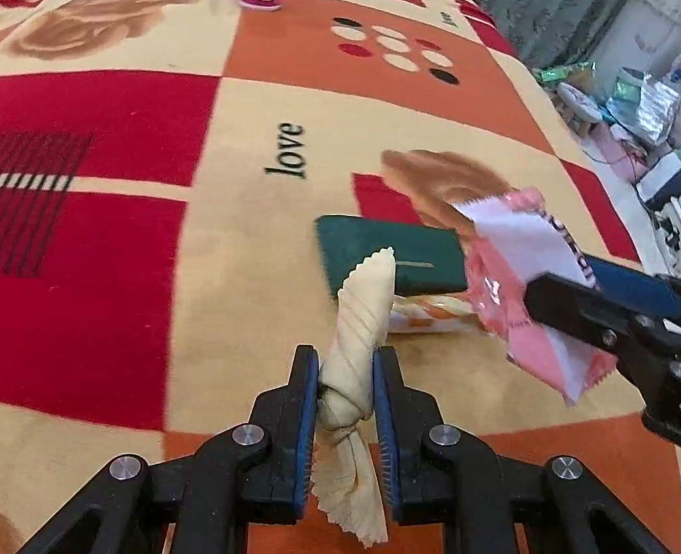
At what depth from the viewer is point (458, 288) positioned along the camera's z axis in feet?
0.589

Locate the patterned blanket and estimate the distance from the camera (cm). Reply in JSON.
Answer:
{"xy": [42, 254], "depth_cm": 13.7}

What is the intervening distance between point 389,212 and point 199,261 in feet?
0.325

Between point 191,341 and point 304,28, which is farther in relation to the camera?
point 304,28

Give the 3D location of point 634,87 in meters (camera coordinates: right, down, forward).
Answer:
(1.208, -0.764, 1.196)

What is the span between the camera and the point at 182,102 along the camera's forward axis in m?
0.209

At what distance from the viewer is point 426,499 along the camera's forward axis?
67 mm

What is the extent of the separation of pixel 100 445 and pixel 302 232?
4.87 inches

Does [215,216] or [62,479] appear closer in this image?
[62,479]

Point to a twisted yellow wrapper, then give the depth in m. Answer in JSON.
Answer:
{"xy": [359, 352], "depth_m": 0.114}

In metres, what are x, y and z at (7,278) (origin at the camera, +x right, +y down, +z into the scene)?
(-0.139, 0.002, 0.126)

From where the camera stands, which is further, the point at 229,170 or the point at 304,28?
the point at 304,28

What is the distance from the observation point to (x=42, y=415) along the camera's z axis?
107 mm

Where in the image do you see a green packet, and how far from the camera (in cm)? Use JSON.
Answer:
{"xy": [350, 242], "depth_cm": 17.8}

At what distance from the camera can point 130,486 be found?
0.060 m

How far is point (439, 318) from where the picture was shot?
0.529 feet

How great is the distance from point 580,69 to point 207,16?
170.3 centimetres

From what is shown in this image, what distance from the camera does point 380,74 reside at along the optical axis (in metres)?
0.284

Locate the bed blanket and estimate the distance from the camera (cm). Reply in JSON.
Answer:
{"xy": [87, 111], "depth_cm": 18.5}

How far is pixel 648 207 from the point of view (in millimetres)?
1237

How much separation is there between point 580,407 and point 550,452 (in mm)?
34
